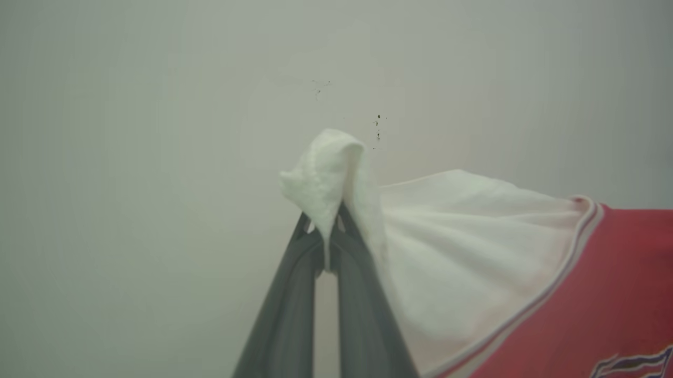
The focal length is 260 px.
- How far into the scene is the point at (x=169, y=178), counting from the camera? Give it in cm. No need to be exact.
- ~35 centimetres
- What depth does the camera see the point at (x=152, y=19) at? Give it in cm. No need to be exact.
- ~34 centimetres
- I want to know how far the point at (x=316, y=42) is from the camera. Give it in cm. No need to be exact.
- ~39 centimetres
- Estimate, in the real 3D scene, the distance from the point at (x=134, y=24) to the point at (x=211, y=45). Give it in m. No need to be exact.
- ~0.10 metres
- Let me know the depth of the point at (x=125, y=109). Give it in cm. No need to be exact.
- ~34 centimetres
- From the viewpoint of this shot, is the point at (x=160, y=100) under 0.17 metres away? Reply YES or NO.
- NO
